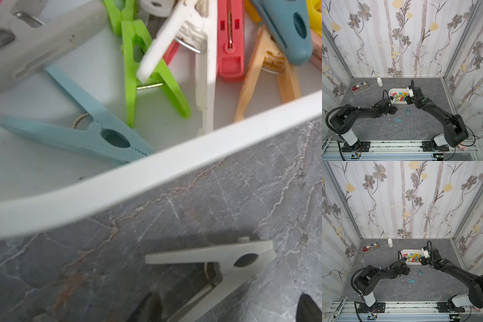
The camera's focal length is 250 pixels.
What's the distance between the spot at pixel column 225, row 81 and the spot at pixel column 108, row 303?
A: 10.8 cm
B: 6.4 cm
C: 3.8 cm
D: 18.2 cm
A
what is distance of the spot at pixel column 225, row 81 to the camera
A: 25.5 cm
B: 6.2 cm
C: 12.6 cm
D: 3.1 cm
C
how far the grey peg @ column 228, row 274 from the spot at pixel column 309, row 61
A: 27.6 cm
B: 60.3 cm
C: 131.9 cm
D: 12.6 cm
D
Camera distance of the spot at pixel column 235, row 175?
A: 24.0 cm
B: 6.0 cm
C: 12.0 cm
C
